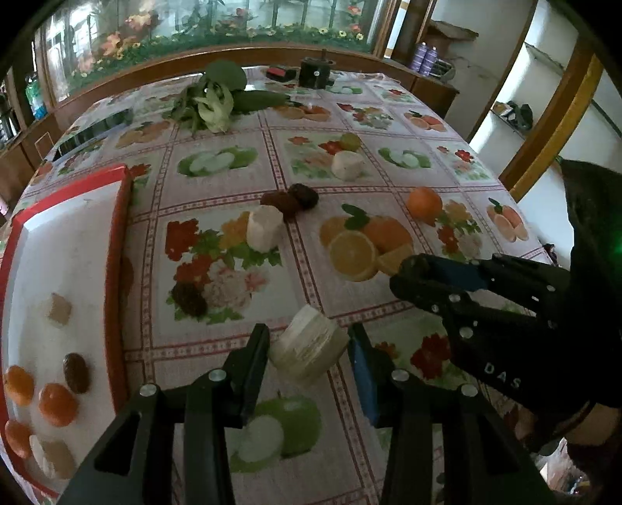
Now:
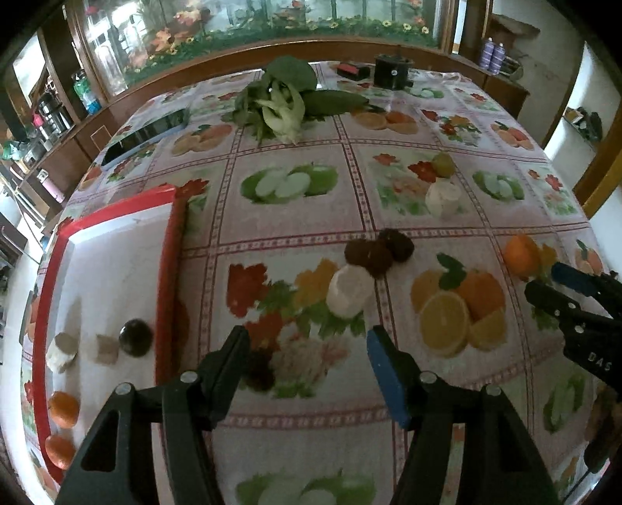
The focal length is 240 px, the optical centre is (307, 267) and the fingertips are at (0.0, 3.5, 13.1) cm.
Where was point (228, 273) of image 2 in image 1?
[166, 229]
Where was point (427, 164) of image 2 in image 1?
[336, 143]
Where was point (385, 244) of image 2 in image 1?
[292, 194]
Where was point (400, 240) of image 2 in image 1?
[306, 191]
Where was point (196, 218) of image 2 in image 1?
[139, 193]
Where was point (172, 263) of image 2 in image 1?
[120, 227]
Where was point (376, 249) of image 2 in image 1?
[286, 198]
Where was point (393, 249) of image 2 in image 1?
[299, 198]
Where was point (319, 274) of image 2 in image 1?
[241, 222]
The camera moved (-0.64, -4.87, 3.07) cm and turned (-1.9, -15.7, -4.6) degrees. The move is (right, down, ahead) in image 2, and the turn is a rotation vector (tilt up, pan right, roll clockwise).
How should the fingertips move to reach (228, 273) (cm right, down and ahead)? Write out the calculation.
In image 1: (166, 229)
Lens distortion: too large to triangulate
Estimated depth ≈ 16.3 cm
Right of the camera ≈ -5.6 cm
Down from the camera ≈ 0.4 cm
From the fingertips = (right, down, depth) − fingertips = (-5.6, 0.4, 16.3) − (0.0, 3.5, 13.1) = (-5.6, -3.1, 3.2) cm
Between the fingers? no
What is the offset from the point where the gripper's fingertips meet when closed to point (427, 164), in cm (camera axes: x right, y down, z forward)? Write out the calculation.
In image 1: (336, 143)
Lens distortion: significant, but it mostly cancels in the depth
Without the rotation = (336, 143) rotated by (1.9, 15.7, 4.6) degrees = (420, 128)
Disparity in y = 128 − 164 = -36 px
Pixels from centre = 128 − 267 = -139 px
Depth = (focal length × move down − pixels from centre × move ahead) / disparity = (240 × (-4.87) − (-139) × 3.07) / (-36) = (-1168.8 − (-426.73)) / (-36) = -742.07 / (-36) = 20.6 cm
Right of the camera ≈ 12.3 cm
Down from the camera ≈ -10.5 cm
From the fingertips = (right, down, depth) − fingertips = (12.3, -10.5, 20.6) − (0.0, 3.5, 13.1) = (12.3, -14.0, 7.5) cm
Between the fingers? no
